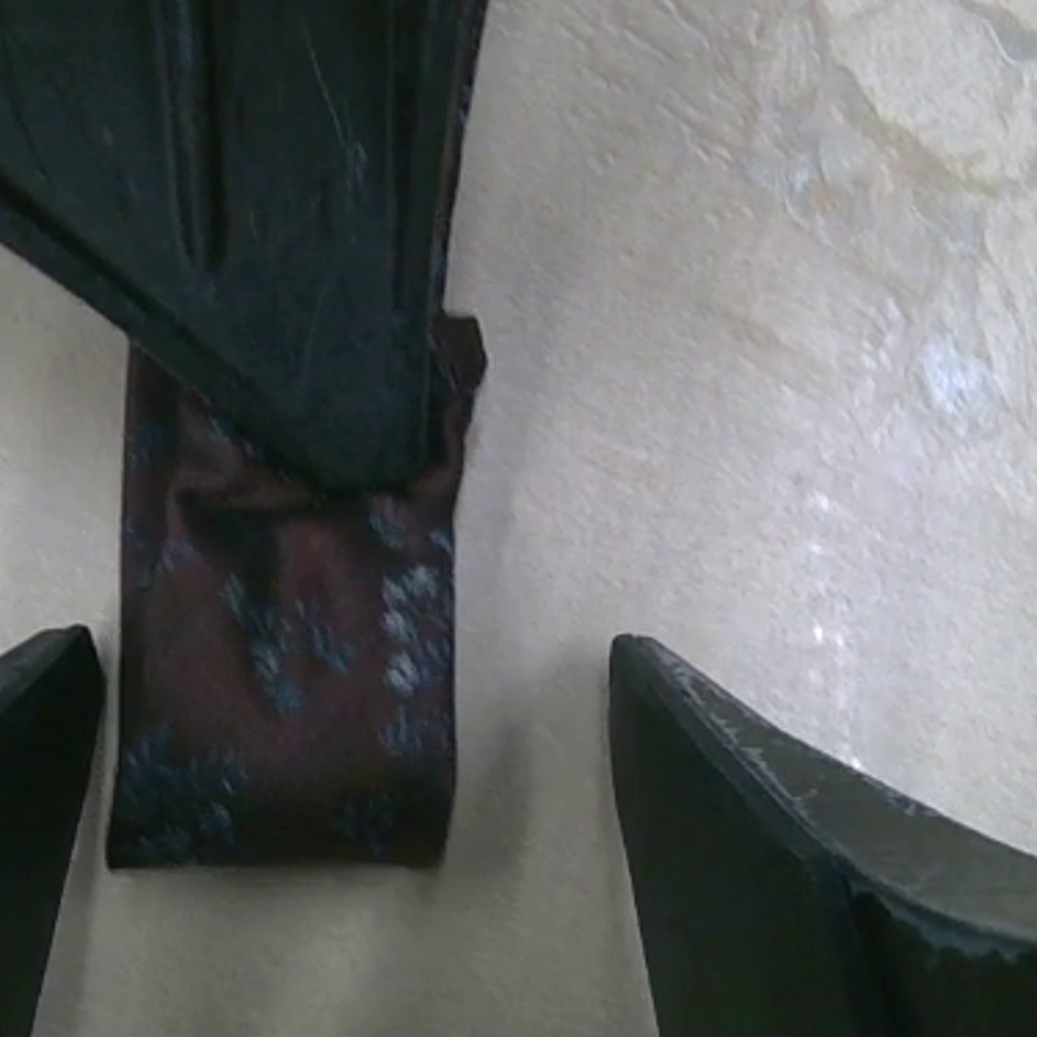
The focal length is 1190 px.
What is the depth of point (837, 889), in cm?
7.5
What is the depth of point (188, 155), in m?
0.112
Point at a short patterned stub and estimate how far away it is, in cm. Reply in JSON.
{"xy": [290, 580], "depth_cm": 14.0}
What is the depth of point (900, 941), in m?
0.064
